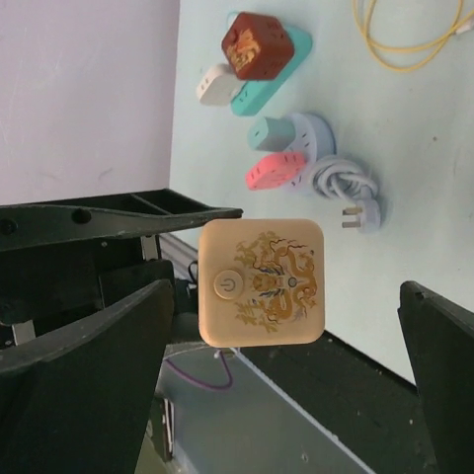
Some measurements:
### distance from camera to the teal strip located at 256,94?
52.5 cm

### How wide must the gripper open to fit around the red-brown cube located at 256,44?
7.6 cm

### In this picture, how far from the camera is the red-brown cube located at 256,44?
42.0 cm

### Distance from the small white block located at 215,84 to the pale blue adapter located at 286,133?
12.4 cm

